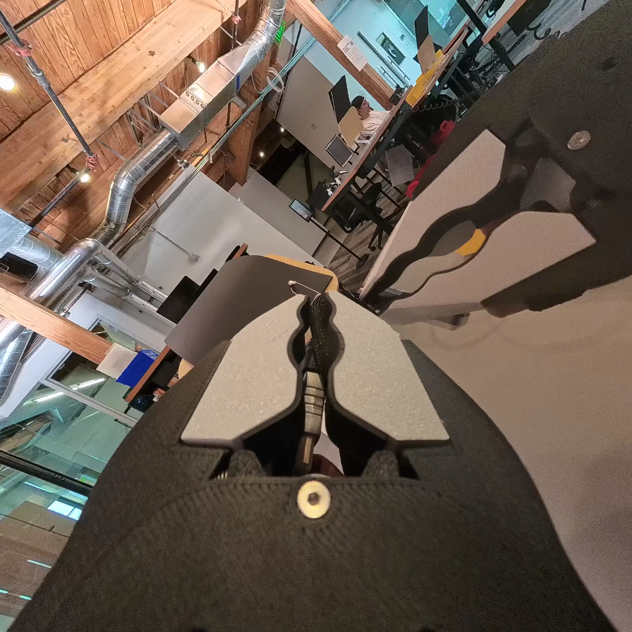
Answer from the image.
Depth check: which is nearer the camera, the spot at x=592, y=550 or the spot at x=262, y=304?
Answer:
The spot at x=592, y=550.
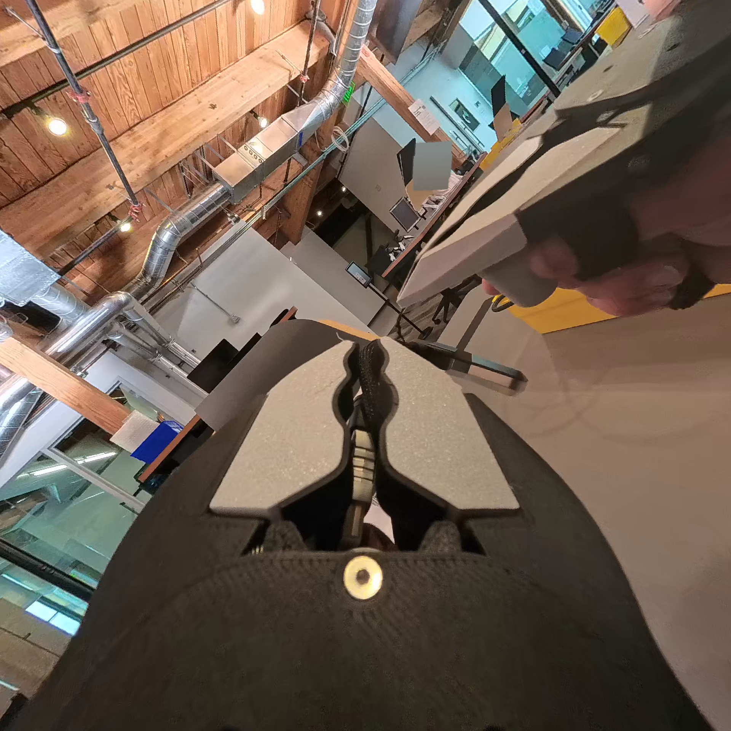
Depth check: which is nearer the camera, the spot at x=638, y=497 or the spot at x=121, y=330?
Answer:
The spot at x=638, y=497.
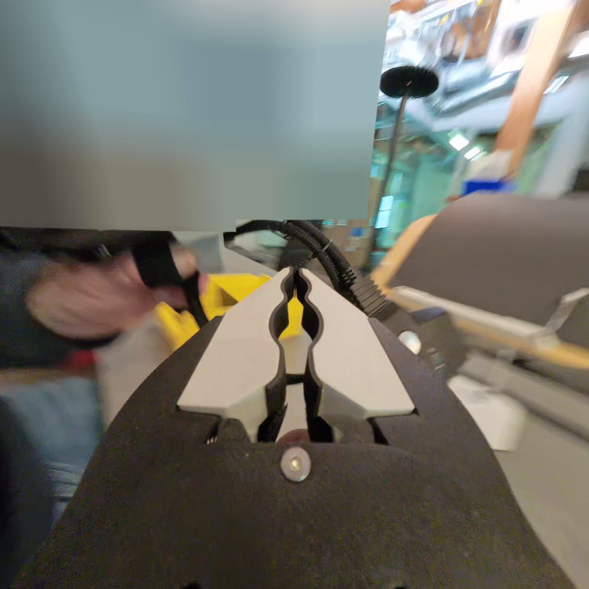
Depth check: which is nearer the camera, the spot at x=455, y=156 or the spot at x=433, y=33?
Answer:
The spot at x=433, y=33.
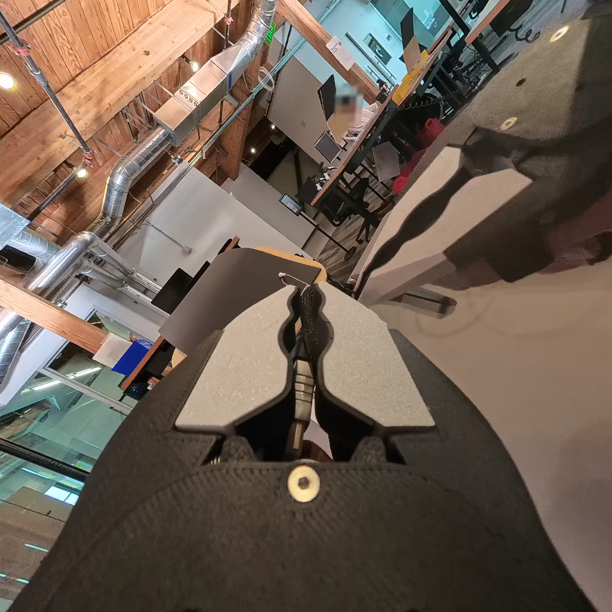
Depth check: which is nearer the camera, the spot at x=162, y=120 or the spot at x=459, y=326?
Answer:
The spot at x=459, y=326.
